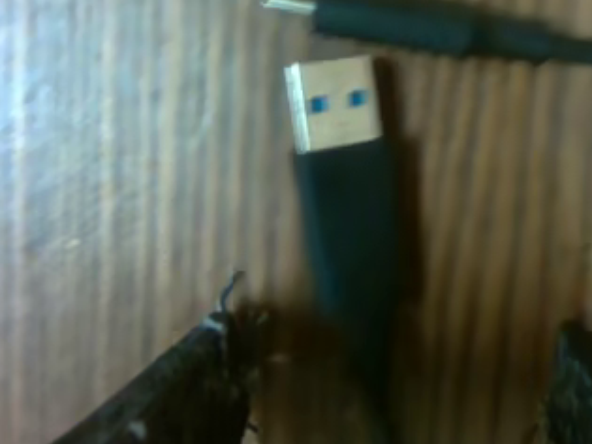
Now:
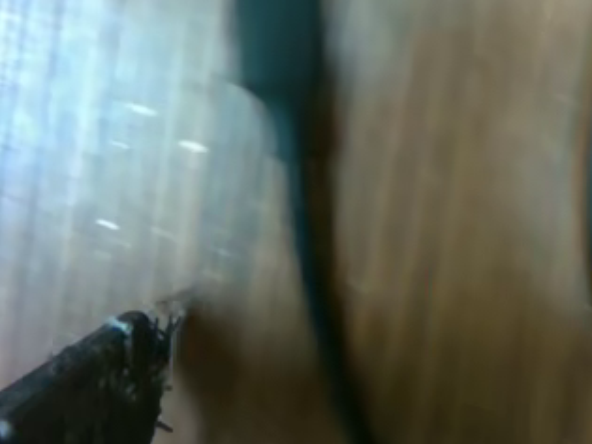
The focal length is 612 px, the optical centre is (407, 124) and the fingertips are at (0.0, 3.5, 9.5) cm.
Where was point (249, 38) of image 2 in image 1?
[332, 272]
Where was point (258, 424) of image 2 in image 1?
out of view
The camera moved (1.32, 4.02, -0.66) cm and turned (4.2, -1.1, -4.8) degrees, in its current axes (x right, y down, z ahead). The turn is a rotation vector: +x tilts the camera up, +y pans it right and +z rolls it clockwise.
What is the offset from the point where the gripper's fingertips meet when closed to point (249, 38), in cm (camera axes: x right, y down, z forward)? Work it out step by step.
Same point in image 1: (332, 272)
Lens distortion: small
Without the rotation = (332, 272) rotated by (-4.2, 1.1, 4.8) degrees = (328, 313)
Parallax in y = 313 − 38 = 275 px
Pixels from centre = 313 − 124 = 189 px
Depth = (focal length × move down − pixels from centre × move ahead) ÷ parallax = (612 × 4.02 − 189 × (-0.66)) ÷ 275 = (2460.24 − (-124.74)) ÷ 275 = 2584.98 ÷ 275 = 9.4 cm
Right of the camera = (x − centre x) × depth ÷ focal length = (249 − 407) × 9.4 ÷ 612 = -2.4 cm
Down from the camera = (y − centre y) × depth ÷ focal length = (38 − 124) × 9.4 ÷ 612 = -1.3 cm
Offset = (right, down, depth) − fingertips = (-2.4, -1.3, 9.4) − (0.0, 3.5, 9.5) = (-2.4, -4.8, -0.1) cm
Would closing now pinch that exact spot? no
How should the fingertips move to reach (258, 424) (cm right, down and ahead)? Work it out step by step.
Same point in image 1: out of view, so can't triangulate
Depth ≈ 10.5 cm
Right of the camera = (x − centre x) × depth ÷ focal length = (258 − 407) × 10.5 ÷ 612 = -2.6 cm
Down from the camera = (y − centre y) × depth ÷ focal length = (424 − 124) × 10.5 ÷ 612 = 5.1 cm
Offset = (right, down, depth) − fingertips = (-2.6, 5.1, 10.5) − (0.0, 3.5, 9.5) = (-2.6, 1.6, 1.0) cm
Would closing now pinch that exact spot? no
